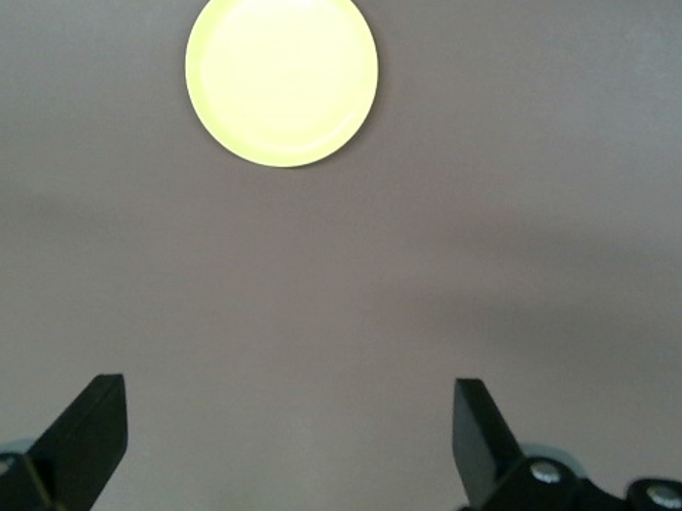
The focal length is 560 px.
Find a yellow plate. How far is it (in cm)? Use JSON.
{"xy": [279, 53], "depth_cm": 54.2}
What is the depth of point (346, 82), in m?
0.541
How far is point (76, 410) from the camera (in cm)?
12.8
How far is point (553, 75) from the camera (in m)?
0.534
